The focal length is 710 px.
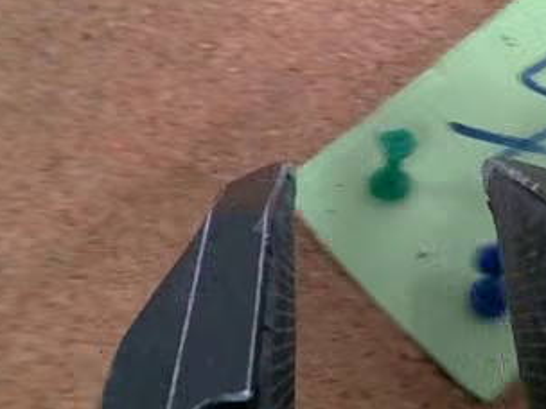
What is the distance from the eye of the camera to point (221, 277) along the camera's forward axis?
71 millimetres

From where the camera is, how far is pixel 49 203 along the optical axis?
0.138 m

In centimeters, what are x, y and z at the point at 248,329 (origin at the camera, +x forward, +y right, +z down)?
(6.5, -0.2, 1.1)

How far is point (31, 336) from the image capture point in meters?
0.125

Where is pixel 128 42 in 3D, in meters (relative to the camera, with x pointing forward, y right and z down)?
(0.156, -0.032, -0.036)

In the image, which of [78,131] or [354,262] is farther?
[78,131]

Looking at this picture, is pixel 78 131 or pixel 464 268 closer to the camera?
pixel 464 268

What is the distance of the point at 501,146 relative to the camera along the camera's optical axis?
127 millimetres

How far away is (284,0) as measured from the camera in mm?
154

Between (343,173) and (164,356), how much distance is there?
0.072 metres

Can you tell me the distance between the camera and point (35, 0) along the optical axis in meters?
0.168

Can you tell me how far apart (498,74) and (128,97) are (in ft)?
0.246

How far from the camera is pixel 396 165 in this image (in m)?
0.128

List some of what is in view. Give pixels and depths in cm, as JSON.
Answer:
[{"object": "blue pushpin", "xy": [485, 280], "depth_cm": 11.6}, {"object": "green pushpin", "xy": [390, 165], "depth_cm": 12.8}]

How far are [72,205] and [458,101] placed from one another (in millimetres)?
76

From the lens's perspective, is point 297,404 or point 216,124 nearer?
point 297,404

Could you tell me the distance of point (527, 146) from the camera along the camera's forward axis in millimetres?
126
